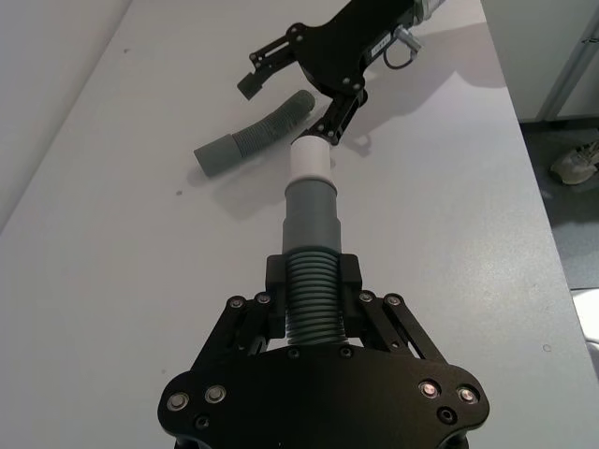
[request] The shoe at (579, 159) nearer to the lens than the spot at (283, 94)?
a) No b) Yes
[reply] a)
